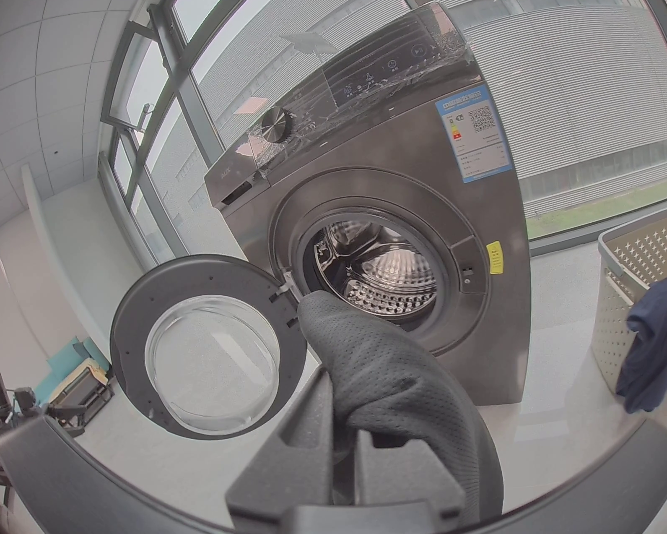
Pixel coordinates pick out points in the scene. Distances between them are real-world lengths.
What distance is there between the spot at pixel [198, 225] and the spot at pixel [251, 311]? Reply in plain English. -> Straight-line distance, the spot at pixel [198, 225] to the spot at pixel [251, 311]: 76.1 in.
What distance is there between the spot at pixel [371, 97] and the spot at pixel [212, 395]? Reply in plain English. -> Straight-line distance, the spot at pixel [371, 97] to the spot at pixel [212, 395]: 25.5 in.
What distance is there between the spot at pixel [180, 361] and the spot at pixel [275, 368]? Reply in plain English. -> Straight-line distance, the spot at pixel [180, 361] to the spot at pixel [275, 368]: 8.3 in.
